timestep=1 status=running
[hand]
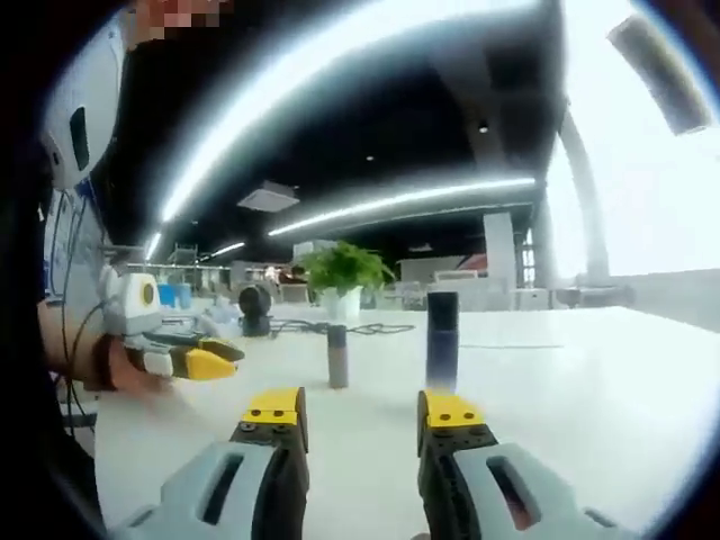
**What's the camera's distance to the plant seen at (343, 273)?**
Approx. 0.92 meters

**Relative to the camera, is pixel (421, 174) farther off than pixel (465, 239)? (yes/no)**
No

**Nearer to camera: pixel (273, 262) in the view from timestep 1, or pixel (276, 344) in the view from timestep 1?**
Pixel (276, 344) in the view from timestep 1

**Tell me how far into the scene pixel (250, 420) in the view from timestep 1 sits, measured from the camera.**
Approx. 0.07 meters

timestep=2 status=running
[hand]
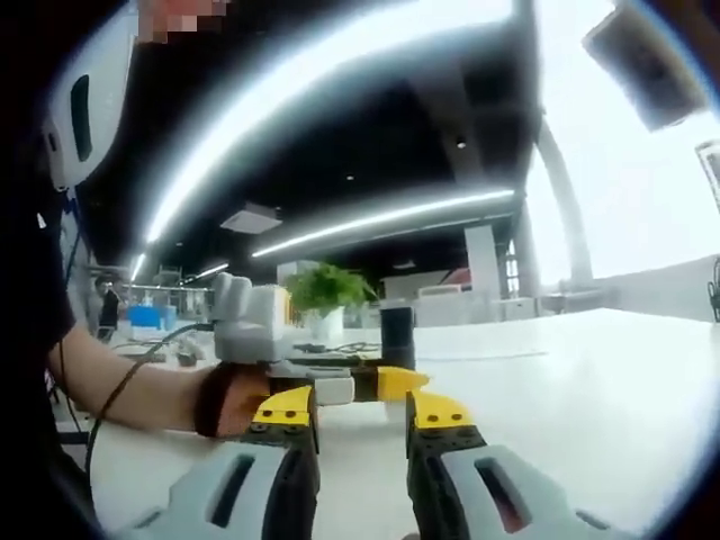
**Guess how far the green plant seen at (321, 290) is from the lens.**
Approx. 0.91 meters

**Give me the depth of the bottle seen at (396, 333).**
Approx. 0.22 meters

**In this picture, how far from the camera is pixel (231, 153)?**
Approx. 2.19 meters

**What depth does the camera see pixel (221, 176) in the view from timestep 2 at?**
Approx. 2.52 meters

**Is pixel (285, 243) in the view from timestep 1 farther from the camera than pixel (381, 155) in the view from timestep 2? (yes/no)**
Yes

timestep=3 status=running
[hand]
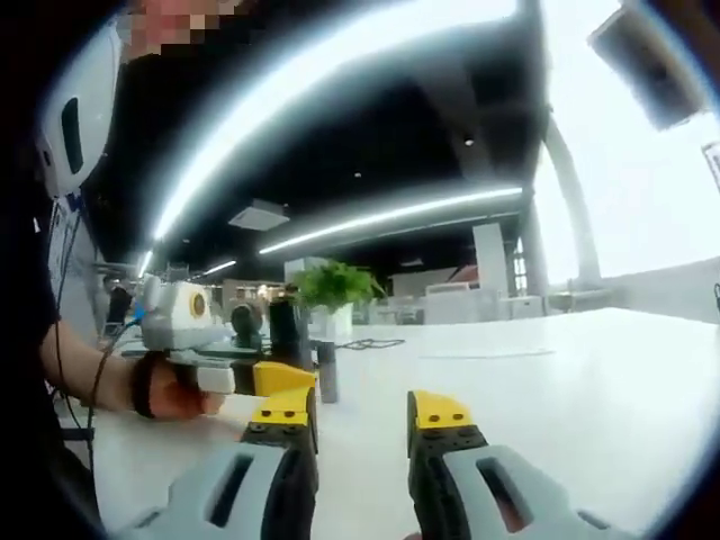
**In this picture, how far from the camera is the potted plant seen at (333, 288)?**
Approx. 0.92 meters

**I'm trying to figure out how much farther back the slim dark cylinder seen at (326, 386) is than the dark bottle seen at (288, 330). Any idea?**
Approx. 0.09 meters

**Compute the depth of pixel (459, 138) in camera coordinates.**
Approx. 2.36 meters

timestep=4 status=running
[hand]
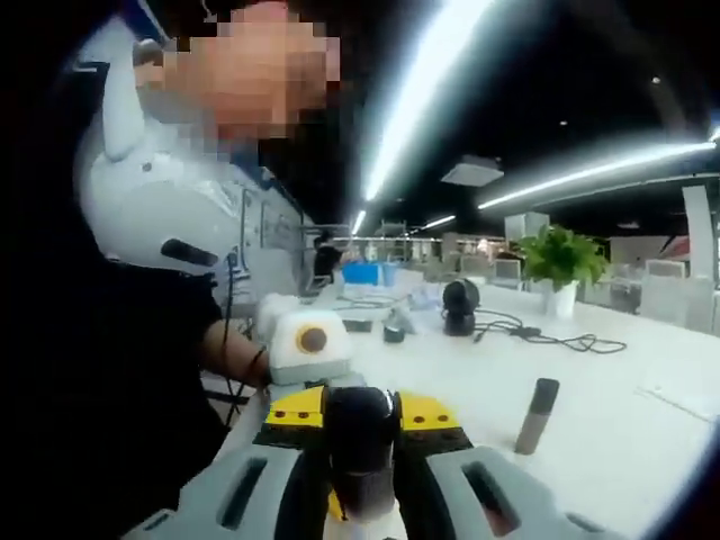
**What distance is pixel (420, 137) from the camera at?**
Approx. 2.88 meters

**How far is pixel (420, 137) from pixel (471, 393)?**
Approx. 3.40 meters

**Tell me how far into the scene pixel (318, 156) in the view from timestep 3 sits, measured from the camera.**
Approx. 2.64 meters

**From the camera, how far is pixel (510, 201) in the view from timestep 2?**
Approx. 3.77 meters

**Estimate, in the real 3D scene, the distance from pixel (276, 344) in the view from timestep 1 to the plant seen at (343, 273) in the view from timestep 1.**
Approx. 0.46 meters

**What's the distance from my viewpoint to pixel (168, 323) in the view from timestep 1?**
Approx. 0.63 meters

